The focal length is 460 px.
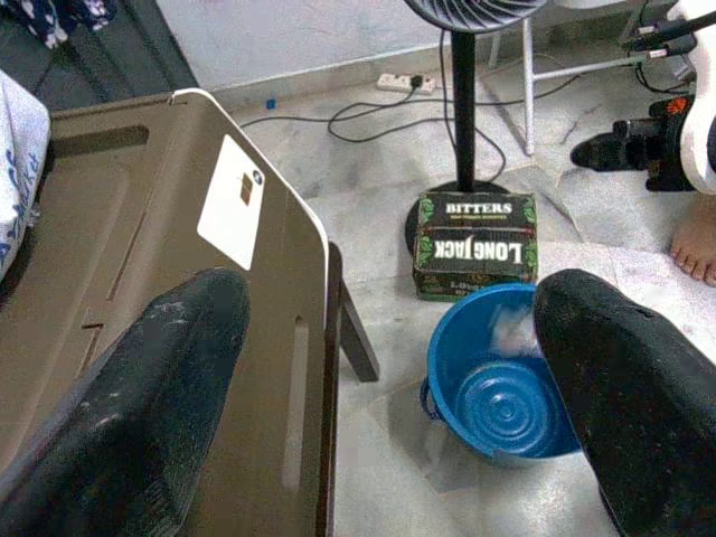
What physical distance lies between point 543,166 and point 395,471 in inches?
31.18

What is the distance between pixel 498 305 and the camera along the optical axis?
0.740 meters

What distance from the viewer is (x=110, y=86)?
952 millimetres

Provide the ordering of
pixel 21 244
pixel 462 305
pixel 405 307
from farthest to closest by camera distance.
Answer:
1. pixel 405 307
2. pixel 462 305
3. pixel 21 244

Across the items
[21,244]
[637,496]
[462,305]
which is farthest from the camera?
[462,305]

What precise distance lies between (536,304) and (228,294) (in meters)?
0.068

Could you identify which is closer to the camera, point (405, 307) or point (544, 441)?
point (544, 441)

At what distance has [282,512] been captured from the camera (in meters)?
0.287

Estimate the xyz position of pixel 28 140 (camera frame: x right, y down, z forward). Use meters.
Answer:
(-0.214, -0.084, 0.293)

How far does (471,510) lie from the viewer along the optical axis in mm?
754

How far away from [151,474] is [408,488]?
814 mm

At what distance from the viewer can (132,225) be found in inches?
10.26

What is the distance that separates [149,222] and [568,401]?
238 mm

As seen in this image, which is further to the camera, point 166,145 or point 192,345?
point 166,145

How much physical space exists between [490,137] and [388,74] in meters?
0.399

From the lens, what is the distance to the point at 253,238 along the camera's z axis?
32.6 centimetres

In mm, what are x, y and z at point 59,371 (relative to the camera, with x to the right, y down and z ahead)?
(-143, 49, 216)

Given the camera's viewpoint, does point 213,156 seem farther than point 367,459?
No

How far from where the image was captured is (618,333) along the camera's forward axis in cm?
7.2

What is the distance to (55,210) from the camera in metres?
0.298

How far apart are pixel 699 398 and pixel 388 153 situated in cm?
121.2

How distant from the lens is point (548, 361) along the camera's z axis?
0.097 m

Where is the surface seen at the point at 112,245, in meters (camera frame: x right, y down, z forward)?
(-0.140, -0.014, 0.257)
